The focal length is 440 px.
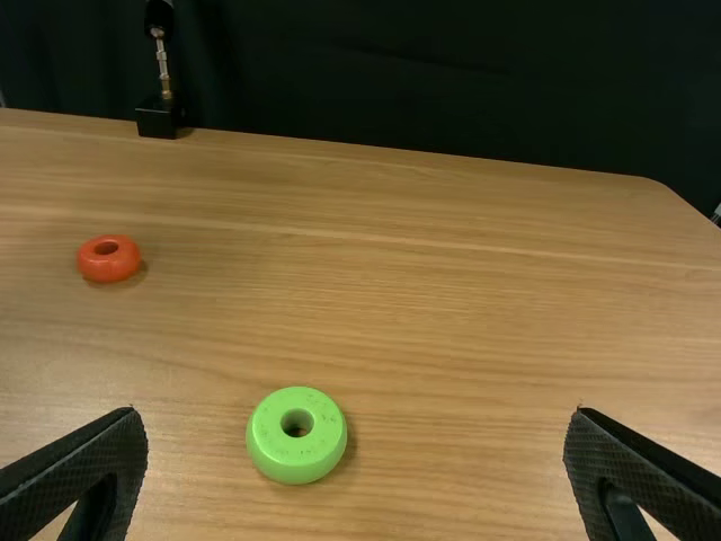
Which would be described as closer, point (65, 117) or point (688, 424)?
point (688, 424)

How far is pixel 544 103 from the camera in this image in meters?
0.595

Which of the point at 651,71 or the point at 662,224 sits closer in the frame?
the point at 662,224

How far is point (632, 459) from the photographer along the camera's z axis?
72mm

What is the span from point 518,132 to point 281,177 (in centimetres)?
35.1

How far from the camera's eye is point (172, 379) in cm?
26.7

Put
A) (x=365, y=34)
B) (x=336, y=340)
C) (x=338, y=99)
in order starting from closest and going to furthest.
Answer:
1. (x=336, y=340)
2. (x=365, y=34)
3. (x=338, y=99)

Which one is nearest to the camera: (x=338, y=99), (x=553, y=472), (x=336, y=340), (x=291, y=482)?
(x=291, y=482)

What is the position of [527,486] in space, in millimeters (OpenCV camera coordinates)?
(95, 117, 237)

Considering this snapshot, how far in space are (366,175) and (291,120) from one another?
6.62 inches

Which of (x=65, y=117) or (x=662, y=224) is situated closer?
(x=662, y=224)

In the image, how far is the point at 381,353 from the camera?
30.3 centimetres

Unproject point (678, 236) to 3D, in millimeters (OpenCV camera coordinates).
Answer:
(373, -42, 495)

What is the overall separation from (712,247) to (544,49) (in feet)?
1.026

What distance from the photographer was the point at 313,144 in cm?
58.5

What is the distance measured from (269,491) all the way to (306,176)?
36.4 centimetres

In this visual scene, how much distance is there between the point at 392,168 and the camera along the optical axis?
552 mm

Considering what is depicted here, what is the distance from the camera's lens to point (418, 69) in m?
0.578

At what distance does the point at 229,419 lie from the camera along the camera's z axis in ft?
0.817

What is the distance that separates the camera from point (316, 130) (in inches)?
24.55

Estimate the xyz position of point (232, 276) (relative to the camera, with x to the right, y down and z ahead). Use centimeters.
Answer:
(-9.6, 0.3, 35.0)

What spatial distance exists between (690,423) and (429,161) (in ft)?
1.331

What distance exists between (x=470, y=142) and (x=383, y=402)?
0.471 m
